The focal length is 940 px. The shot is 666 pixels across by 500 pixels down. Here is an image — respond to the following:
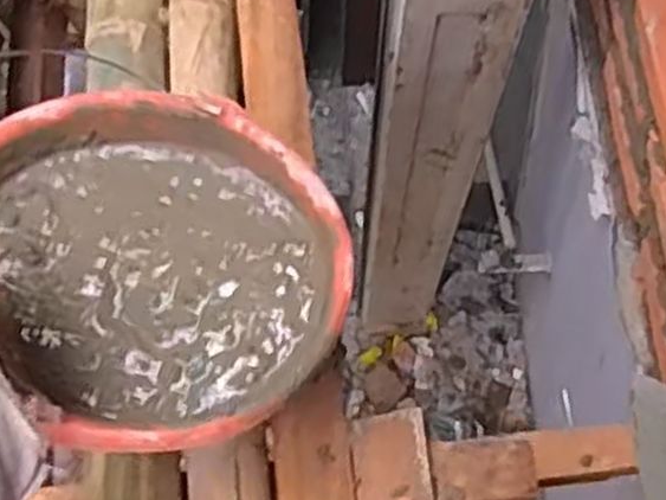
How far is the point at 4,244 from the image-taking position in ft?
2.161

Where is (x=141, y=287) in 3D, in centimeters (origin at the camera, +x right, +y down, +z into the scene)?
(-12.0, 2.3, 65.5)

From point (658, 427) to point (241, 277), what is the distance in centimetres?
30.4

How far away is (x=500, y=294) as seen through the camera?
2.328 metres

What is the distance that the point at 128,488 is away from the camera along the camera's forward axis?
729 mm

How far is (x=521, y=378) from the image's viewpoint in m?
2.255

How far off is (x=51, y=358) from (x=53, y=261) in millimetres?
65

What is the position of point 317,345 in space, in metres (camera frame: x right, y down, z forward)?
(-0.006, 0.059, 0.609)

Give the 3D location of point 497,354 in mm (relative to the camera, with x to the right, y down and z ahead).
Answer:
(409, 256, 2296)

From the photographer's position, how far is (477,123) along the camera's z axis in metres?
1.150

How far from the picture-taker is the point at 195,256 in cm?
66.5

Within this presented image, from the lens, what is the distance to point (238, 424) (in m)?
0.587

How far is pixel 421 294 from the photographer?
181.1 centimetres

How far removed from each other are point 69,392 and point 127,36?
0.368 metres

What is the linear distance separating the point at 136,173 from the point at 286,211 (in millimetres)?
110

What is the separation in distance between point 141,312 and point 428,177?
0.694 meters

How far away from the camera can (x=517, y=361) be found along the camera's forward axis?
7.470ft

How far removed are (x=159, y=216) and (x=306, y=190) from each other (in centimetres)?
11.0
